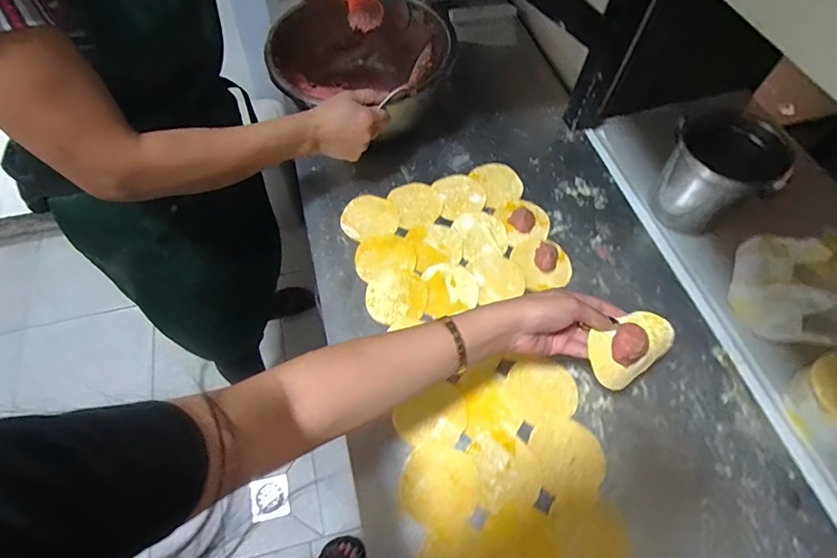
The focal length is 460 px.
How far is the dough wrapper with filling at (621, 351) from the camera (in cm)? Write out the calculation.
Endpoints: (591, 367), (674, 329)
True span ≈ 8.9 cm
Span in pixels = √((674 − 591)² + (367 − 329)²) = 91 px
Depth = focal length × true span ÷ span in pixels = 460 × 8.9 ÷ 91 = 45.0 cm
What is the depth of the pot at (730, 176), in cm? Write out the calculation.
Endpoints: (659, 174), (793, 174)
True span ≈ 18.7 cm
Span in pixels = 793 − 659 = 134 px
Depth = focal length × true span ÷ span in pixels = 460 × 18.7 ÷ 134 = 64.2 cm
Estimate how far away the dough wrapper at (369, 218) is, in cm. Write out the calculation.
Endpoints: (340, 218), (399, 218)
True span ≈ 8.9 cm
Span in pixels = 399 − 340 = 59 px
Depth = focal length × true span ÷ span in pixels = 460 × 8.9 ÷ 59 = 69.4 cm
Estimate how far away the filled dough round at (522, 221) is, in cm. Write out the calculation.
Endpoints: (507, 237), (549, 218)
True span ≈ 6.9 cm
Span in pixels = √((549 − 507)² + (237 − 218)²) = 46 px
Depth = focal length × true span ÷ span in pixels = 460 × 6.9 ÷ 46 = 69.0 cm
